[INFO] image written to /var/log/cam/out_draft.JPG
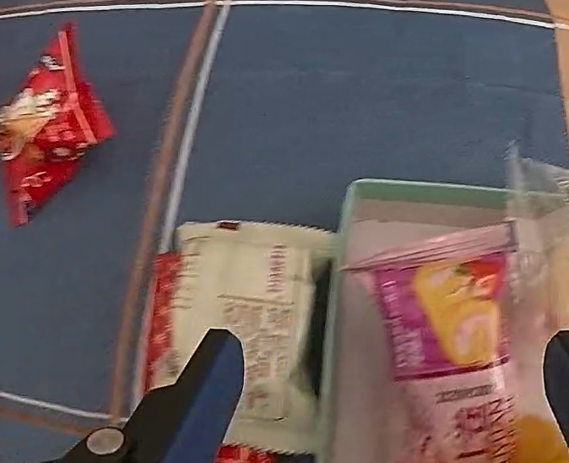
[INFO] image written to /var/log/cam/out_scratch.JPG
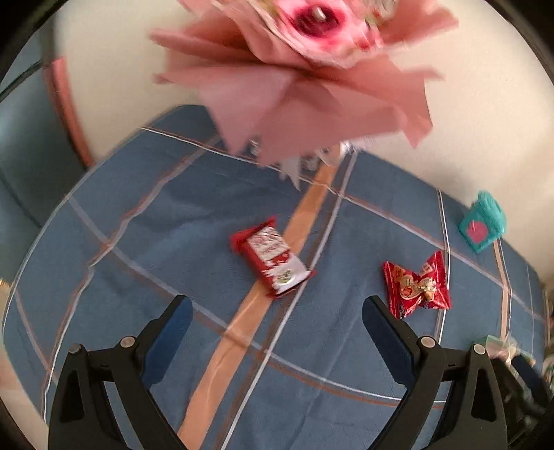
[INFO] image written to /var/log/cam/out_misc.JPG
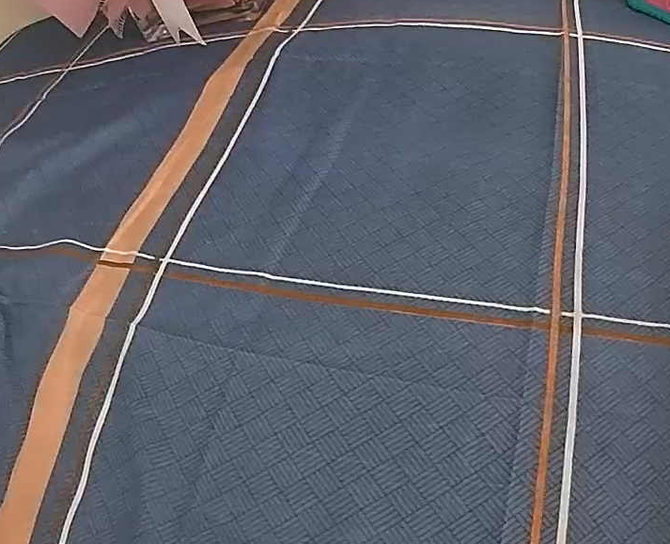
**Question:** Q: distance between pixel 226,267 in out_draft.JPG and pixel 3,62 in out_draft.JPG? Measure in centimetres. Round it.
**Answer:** In the real scene, pixel 226,267 in out_draft.JPG and pixel 3,62 in out_draft.JPG are separated by 22 centimeters, point to point.

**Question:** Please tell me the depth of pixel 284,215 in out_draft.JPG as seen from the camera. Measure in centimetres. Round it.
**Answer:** Looking through the camera, pixel 284,215 in out_draft.JPG is about 23 centimeters away.

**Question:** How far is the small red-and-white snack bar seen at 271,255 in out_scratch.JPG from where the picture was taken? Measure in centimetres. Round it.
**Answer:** Relative to the camera, the small red-and-white snack bar seen at 271,255 in out_scratch.JPG sits at a depth of 20 centimeters.

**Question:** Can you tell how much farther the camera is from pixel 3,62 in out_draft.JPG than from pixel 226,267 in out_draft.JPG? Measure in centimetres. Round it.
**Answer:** Along the optical axis, pixel 3,62 in out_draft.JPG is offset behind pixel 226,267 in out_draft.JPG by 9 centimeters.

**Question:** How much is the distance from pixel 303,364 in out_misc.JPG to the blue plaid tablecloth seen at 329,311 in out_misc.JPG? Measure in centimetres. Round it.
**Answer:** The direct distance between pixel 303,364 in out_misc.JPG and the blue plaid tablecloth seen at 329,311 in out_misc.JPG works out to 3 centimeters.

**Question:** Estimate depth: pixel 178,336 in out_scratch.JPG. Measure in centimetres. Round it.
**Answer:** Relative to the camera, pixel 178,336 in out_scratch.JPG sits at a depth of 8 centimeters.

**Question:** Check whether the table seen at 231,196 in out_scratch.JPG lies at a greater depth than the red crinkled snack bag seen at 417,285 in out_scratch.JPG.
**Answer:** Yes.

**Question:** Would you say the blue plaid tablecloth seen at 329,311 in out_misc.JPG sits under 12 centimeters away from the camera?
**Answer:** No.

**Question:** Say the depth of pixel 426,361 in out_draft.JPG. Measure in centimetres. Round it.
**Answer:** From the lens, pixel 426,361 in out_draft.JPG is about 15 centimeters away.

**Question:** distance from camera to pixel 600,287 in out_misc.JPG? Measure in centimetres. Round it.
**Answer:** The camera sees pixel 600,287 in out_misc.JPG at a depth of 23 centimeters.

